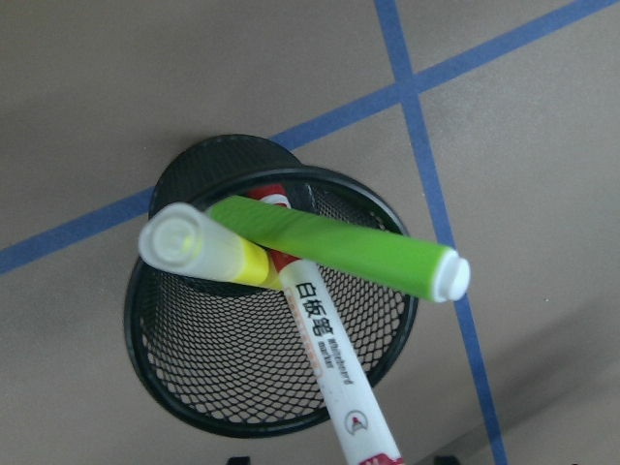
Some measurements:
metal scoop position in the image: Not in the image.
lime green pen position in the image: (338, 247)
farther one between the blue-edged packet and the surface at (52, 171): Not in view.
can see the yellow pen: YES.
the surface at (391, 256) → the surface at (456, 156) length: 0.15 m.
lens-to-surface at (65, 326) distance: 0.22 m.
